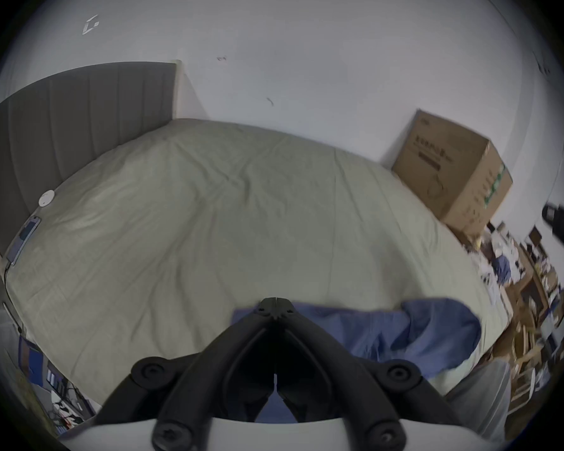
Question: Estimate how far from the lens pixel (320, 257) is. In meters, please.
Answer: 0.308

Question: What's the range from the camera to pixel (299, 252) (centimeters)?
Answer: 30.6

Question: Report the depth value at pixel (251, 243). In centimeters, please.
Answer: 29.5

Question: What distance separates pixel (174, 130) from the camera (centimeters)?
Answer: 67.0

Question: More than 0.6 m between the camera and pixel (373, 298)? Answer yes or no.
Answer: No.

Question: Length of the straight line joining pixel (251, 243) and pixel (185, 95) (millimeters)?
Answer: 1109

